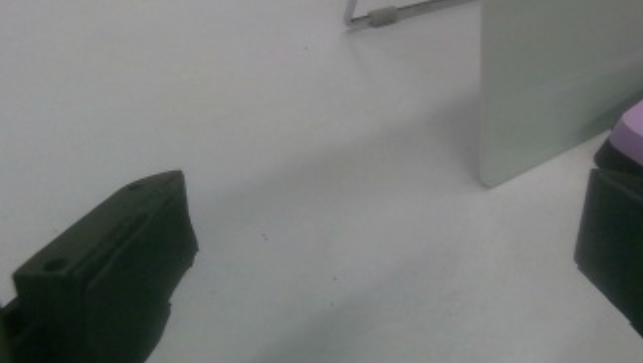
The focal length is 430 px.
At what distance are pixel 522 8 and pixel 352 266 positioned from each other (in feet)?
0.39

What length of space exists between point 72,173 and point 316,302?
0.12 m

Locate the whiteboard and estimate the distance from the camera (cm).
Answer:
(594, 32), 18.2 cm

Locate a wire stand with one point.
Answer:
[384,14]

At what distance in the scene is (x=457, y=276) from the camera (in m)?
0.16

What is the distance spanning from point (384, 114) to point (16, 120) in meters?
0.18

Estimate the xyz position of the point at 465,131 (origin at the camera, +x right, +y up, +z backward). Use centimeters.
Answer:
(7.4, 2.6, -21.6)

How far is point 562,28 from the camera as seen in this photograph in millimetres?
172

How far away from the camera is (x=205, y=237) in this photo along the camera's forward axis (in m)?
0.17

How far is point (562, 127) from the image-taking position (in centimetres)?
19.9

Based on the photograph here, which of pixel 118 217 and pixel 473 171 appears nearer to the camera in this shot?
pixel 118 217

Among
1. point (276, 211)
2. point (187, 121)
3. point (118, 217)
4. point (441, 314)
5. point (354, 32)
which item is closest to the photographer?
point (118, 217)

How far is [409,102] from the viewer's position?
0.759ft

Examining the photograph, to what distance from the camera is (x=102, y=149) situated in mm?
204

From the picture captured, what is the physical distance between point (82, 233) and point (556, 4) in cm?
18.0

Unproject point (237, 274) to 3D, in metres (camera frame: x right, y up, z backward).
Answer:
(-0.031, -0.034, -0.162)

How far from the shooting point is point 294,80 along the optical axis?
0.790 ft

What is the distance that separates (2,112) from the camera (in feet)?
0.72
